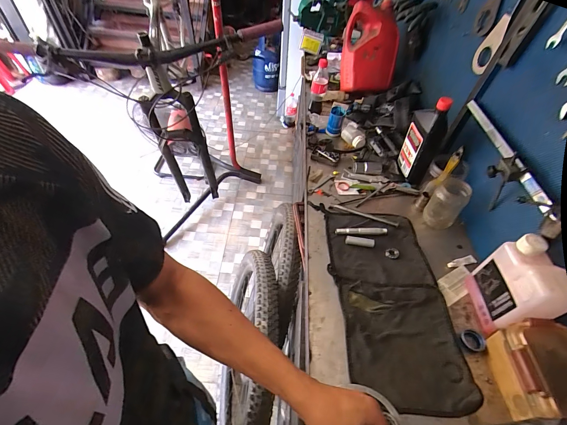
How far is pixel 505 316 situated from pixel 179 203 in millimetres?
1778

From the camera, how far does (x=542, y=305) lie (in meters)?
0.431

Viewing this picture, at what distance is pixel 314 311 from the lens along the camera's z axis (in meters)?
0.557

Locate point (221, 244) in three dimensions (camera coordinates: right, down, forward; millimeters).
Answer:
(-366, 190, 1643)

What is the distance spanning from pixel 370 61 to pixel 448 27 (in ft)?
0.803

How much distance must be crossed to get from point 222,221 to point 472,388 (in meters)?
1.461

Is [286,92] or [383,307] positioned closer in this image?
[383,307]

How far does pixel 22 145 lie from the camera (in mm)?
176

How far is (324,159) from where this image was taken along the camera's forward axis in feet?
2.826

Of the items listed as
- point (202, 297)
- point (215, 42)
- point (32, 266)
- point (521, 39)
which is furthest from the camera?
point (215, 42)

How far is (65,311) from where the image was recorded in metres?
0.182

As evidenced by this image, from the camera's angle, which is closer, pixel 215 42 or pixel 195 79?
pixel 215 42

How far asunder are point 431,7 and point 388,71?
223 millimetres

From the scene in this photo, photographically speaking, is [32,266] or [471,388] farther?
[471,388]

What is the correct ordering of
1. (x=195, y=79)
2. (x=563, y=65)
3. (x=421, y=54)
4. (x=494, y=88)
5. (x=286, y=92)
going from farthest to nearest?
(x=195, y=79), (x=286, y=92), (x=421, y=54), (x=494, y=88), (x=563, y=65)

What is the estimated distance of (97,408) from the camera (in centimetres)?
18.8

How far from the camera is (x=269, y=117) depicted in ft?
8.266

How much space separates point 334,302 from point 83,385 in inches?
18.04

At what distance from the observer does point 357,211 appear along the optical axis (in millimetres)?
734

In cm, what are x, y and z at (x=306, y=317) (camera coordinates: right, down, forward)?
(4.6, 21.1, 56.0)

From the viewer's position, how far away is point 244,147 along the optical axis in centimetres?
219.0

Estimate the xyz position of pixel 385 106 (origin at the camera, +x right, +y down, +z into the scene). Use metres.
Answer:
(0.350, -0.364, 0.956)

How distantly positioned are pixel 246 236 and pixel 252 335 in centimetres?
131.3
